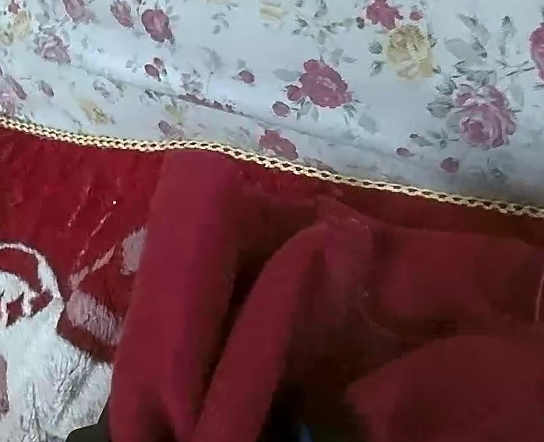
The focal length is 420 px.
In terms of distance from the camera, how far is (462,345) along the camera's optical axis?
0.120 m

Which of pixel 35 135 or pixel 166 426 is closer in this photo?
pixel 166 426

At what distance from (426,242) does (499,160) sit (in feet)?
0.190

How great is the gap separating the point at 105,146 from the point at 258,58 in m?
0.149

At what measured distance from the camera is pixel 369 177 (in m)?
0.218

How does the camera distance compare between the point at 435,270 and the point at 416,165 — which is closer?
the point at 435,270

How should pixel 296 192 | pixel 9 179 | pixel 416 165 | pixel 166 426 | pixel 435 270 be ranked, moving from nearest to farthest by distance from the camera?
pixel 166 426, pixel 435 270, pixel 416 165, pixel 296 192, pixel 9 179

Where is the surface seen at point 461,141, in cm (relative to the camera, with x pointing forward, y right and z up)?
(17.8, 8.8, 3.9)

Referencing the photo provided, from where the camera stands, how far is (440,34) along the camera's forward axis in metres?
0.153

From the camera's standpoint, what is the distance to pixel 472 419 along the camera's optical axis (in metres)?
0.102

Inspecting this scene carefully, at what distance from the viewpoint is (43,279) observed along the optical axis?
24.7 cm

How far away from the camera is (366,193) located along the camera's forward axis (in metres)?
0.219

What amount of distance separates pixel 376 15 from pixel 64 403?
0.230 meters

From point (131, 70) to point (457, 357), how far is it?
229 millimetres

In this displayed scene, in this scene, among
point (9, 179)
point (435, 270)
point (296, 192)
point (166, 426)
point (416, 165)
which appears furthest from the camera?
point (9, 179)

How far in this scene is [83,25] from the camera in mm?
231

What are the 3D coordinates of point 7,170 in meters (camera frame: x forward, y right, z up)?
(0.292, -0.213, 0.049)

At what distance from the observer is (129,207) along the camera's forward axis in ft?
0.812

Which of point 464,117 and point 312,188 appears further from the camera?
point 312,188

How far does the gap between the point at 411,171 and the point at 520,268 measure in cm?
7.4

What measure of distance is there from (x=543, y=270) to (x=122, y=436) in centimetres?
16.5

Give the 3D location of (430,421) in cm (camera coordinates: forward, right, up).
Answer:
(10.5, 4.8, -5.5)

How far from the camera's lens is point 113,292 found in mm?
201
